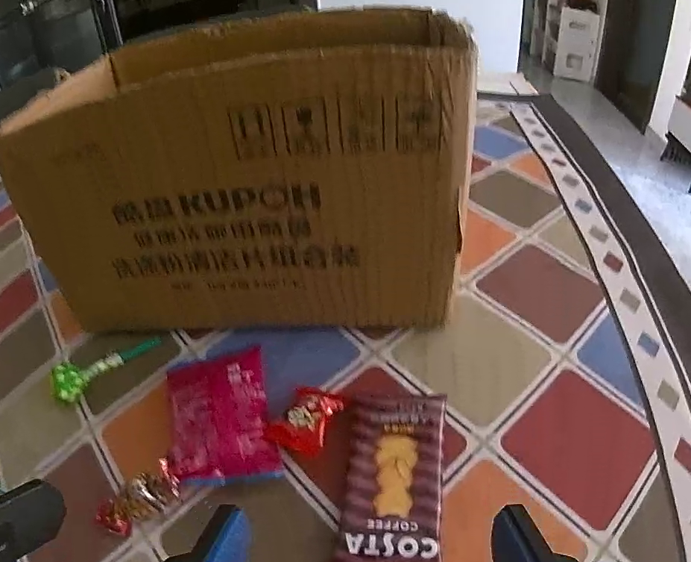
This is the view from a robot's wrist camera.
The camera sees the spot at pixel column 501, row 325 at a depth of 0.253m.
The camera sees the spot at pixel column 677, row 59 at a depth of 1.790m.
The camera sees the spot at pixel column 136, row 86 at a depth of 0.163m.
The camera sees the spot at pixel column 690, row 557 at a depth of 0.139m.
